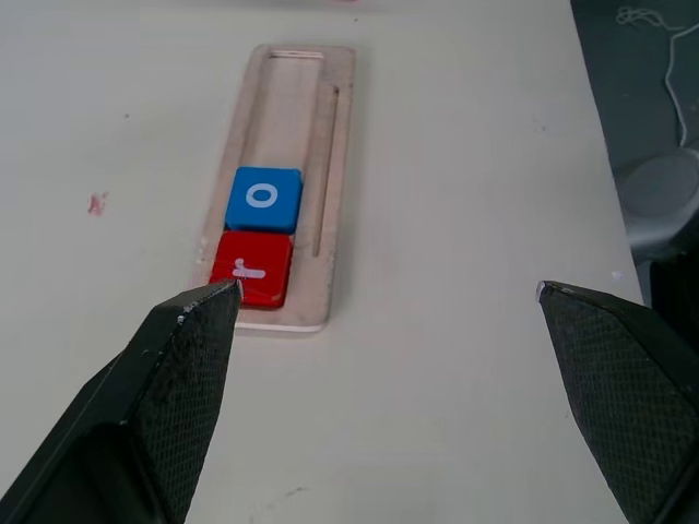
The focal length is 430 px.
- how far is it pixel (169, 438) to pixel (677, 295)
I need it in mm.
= 401
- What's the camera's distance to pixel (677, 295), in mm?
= 341
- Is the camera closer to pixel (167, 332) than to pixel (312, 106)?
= Yep
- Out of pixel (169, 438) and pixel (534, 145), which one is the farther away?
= pixel (534, 145)
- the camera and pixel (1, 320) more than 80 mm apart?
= Yep
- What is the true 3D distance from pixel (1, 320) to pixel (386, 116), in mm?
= 205
